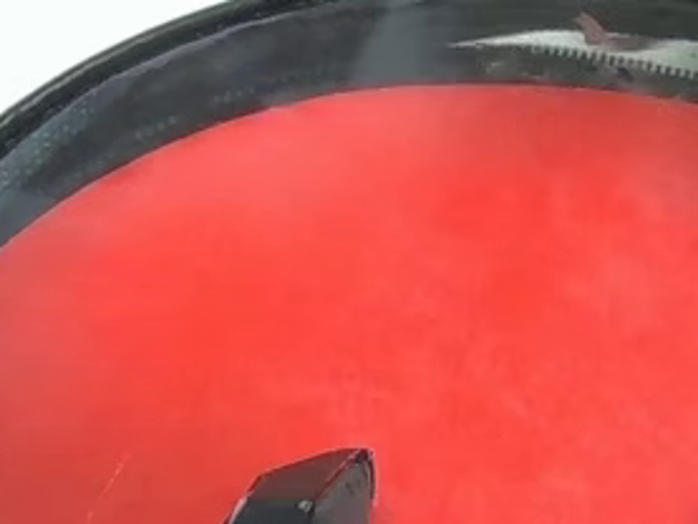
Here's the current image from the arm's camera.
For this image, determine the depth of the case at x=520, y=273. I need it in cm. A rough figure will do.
13 centimetres.
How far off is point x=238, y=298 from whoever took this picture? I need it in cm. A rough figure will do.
13 centimetres.
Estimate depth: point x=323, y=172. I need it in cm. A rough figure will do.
14 centimetres.
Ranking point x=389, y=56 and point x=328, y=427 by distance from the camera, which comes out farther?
Point x=389, y=56.
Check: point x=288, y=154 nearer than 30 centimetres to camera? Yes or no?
Yes.
